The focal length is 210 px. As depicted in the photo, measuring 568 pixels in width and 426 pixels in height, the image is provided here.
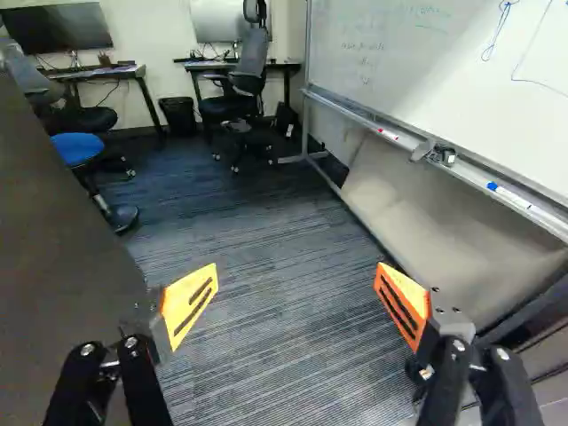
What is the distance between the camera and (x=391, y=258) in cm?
127.3

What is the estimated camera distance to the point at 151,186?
70.27 inches

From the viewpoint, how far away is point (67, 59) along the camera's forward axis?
2050 mm

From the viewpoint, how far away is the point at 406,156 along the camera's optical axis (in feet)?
3.643

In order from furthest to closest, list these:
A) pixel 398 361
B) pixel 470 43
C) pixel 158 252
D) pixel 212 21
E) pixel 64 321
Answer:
1. pixel 212 21
2. pixel 158 252
3. pixel 398 361
4. pixel 470 43
5. pixel 64 321

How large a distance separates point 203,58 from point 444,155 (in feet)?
8.968

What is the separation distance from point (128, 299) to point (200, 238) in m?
0.531

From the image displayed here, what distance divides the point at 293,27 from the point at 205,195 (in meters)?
2.173

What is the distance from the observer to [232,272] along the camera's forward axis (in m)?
1.170

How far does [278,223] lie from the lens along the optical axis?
147.8cm

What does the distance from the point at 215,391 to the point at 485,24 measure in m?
1.483

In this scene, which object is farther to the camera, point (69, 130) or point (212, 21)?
point (212, 21)

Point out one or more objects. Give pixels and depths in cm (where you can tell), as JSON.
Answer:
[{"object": "dark door", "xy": [63, 231], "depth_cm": 58.5}, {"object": "office chair", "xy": [244, 80]}, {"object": "whiteboard", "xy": [444, 70], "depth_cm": 70.5}, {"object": "bin", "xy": [177, 115], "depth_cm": 248.4}, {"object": "blue stool", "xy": [78, 149], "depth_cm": 105.7}]

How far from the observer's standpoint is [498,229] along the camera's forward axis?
2.510ft

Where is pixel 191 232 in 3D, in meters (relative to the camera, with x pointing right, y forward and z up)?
(-0.660, 1.392, -0.073)

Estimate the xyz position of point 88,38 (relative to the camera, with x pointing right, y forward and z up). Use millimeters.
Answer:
(-1945, 1928, 1750)

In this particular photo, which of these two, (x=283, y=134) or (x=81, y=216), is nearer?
(x=81, y=216)

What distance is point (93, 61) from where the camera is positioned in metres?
2.129
